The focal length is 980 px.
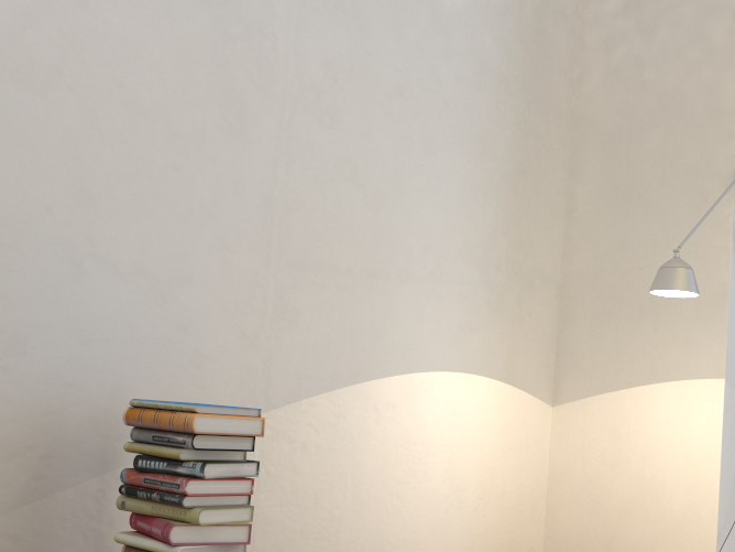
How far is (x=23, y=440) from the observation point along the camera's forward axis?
222 cm

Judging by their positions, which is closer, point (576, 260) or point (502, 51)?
point (502, 51)

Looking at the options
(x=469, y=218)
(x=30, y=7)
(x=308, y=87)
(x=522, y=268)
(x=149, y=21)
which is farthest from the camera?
(x=522, y=268)

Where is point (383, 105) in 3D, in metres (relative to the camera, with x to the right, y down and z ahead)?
(0.05, -0.55, 3.19)

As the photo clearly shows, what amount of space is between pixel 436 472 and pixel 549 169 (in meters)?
1.36

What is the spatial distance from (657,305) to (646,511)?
781 millimetres

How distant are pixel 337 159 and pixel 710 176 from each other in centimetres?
152

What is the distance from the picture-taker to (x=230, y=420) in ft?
6.86

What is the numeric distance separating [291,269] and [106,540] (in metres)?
0.92

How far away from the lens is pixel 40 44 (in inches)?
90.2

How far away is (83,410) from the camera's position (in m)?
2.34

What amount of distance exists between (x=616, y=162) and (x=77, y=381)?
2.43 m

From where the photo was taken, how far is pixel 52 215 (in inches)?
90.4

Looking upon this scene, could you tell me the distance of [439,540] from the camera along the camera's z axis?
3.35 metres

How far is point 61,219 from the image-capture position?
7.59ft

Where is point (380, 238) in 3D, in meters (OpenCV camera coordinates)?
(0.04, -0.12, 3.16)

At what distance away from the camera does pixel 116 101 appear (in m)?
2.44

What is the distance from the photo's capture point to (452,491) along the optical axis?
3420mm

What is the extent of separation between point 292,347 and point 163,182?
63 centimetres

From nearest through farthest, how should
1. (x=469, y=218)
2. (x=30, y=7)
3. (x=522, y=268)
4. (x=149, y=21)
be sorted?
1. (x=30, y=7)
2. (x=149, y=21)
3. (x=469, y=218)
4. (x=522, y=268)

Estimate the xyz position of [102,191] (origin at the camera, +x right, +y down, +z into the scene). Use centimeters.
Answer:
(-64, -20, 240)

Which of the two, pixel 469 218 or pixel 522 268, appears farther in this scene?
pixel 522 268

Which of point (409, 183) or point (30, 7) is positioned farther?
point (409, 183)
